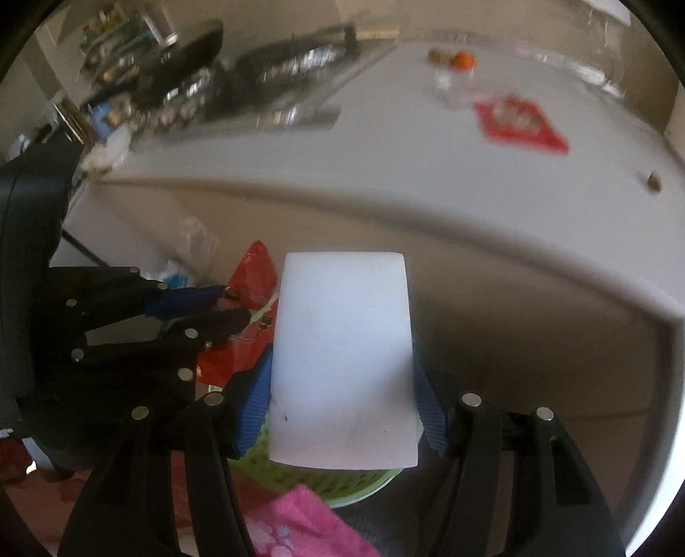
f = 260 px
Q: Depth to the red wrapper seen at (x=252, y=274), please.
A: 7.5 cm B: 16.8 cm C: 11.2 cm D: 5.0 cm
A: B
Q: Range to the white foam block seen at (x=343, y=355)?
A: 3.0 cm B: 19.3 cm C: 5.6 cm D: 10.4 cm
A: D
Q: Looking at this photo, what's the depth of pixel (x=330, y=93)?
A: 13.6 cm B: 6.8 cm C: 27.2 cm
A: C
